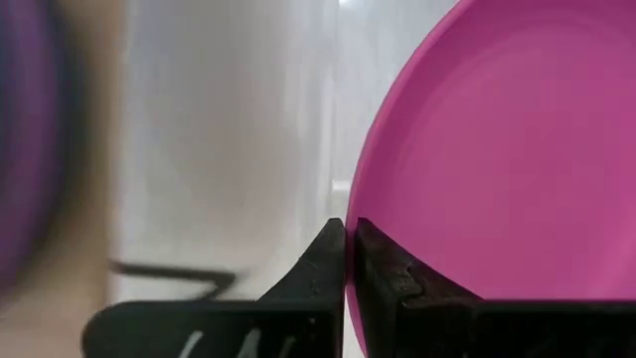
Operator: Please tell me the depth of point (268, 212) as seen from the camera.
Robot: 28.7 centimetres
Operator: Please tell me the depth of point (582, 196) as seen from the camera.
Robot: 13.9 centimetres
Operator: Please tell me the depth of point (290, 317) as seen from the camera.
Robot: 3.5 centimetres
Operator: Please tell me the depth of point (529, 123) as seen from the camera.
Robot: 12.9 centimetres
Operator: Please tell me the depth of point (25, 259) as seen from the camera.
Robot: 32.4 centimetres
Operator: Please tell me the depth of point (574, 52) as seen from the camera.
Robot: 12.6 centimetres
